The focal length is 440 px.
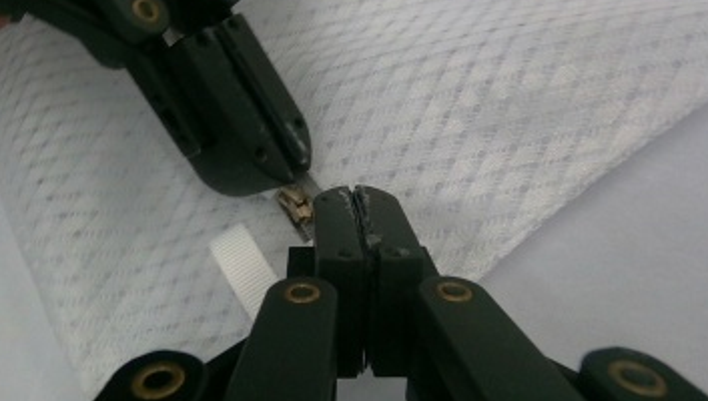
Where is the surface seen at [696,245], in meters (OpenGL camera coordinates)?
(0.079, -0.011, -0.105)

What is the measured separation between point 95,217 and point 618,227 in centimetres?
14.4

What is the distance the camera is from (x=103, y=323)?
0.116m

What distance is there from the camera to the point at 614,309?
0.103 meters

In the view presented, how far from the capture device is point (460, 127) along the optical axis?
0.402 ft

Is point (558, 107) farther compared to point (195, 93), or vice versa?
point (558, 107)

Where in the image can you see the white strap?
[243,263]

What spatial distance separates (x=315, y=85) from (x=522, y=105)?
0.195 feet

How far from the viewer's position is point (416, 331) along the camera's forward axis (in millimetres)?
70

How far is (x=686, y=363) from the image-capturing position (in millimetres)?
97

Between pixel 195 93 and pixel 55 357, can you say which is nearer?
pixel 195 93

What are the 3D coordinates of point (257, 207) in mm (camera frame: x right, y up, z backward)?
(-28, -2, -123)

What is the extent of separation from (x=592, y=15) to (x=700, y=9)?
0.088ft

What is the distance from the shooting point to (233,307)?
0.106m

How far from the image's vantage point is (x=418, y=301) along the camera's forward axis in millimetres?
68

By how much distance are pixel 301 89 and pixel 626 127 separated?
9.0cm

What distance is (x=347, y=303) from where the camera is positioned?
7.4 centimetres
